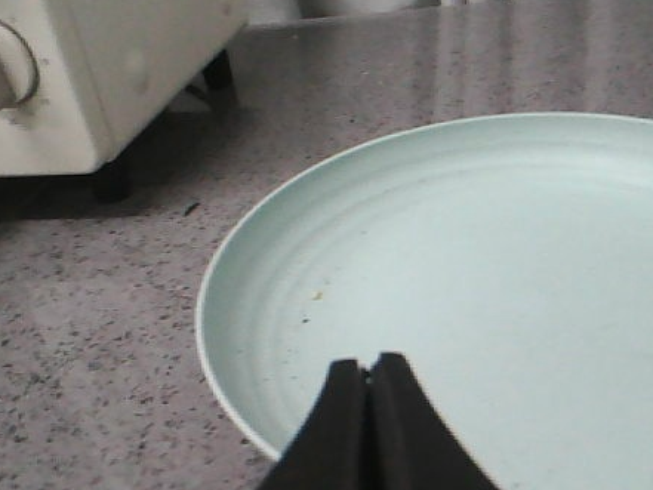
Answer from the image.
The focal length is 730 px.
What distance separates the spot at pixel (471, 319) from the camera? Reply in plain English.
It's roughly 23.4cm from the lens.
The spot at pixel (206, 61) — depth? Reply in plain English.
Maybe 40.6cm.
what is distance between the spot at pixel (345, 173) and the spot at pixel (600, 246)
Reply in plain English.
Close to 10.1cm.
